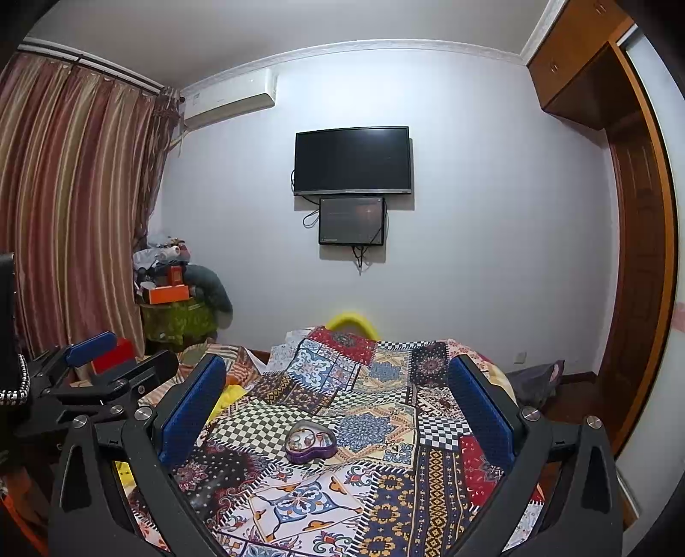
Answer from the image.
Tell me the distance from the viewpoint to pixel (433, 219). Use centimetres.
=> Maybe 149.0cm.
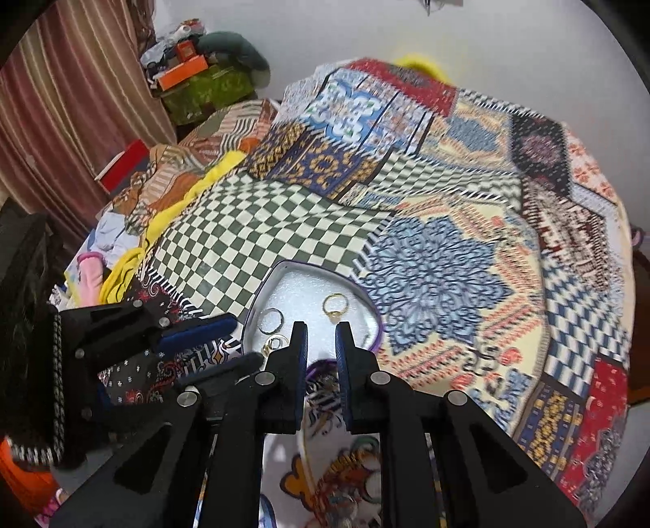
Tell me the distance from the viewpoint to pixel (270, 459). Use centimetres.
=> Maybe 12.3cm.
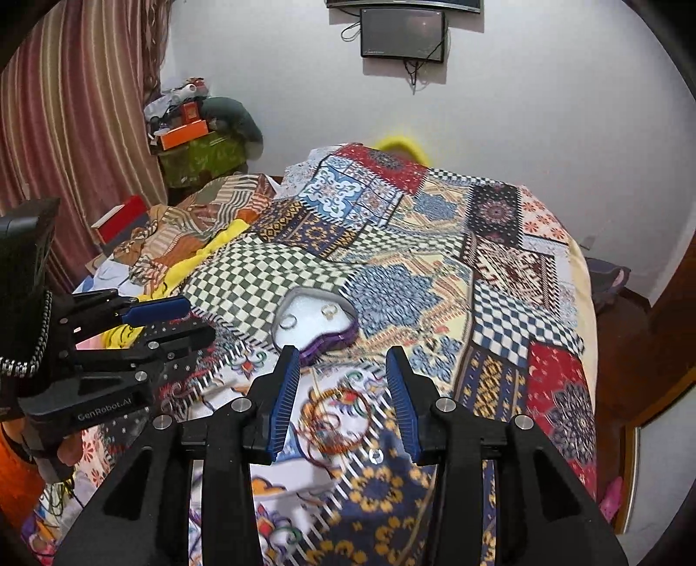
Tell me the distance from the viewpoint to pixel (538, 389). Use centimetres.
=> Maybe 23.0cm.
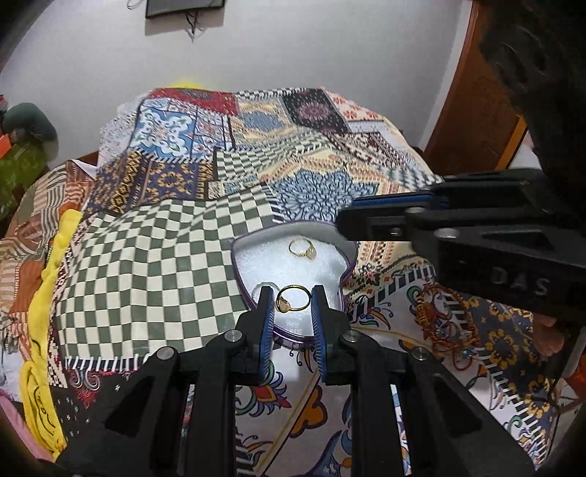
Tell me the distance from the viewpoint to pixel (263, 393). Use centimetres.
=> Maybe 12.8cm.
